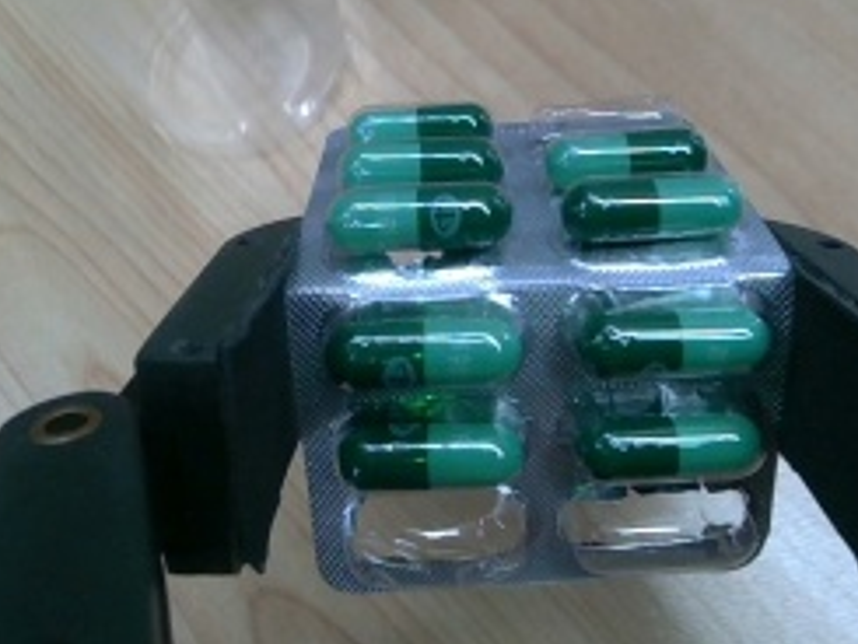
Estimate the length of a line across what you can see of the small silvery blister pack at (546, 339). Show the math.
Actual size: about 5.5 cm
Endpoints: (294, 353), (790, 326)
Apparent size = sqrt((790 - 294)^2 + (353 - 326)^2) = 497 px
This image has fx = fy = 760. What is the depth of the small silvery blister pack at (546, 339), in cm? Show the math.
Depth = focal length * actual size / apparent size = 760 * 5.5 / 497 = 8.4 cm
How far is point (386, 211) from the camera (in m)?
0.084
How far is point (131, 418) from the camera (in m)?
0.066
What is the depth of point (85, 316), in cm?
16.1
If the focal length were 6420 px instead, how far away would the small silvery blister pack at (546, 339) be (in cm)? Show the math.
Depth = focal length * actual size / apparent size = 6420 * 5.5 / 497 = 71.0 cm
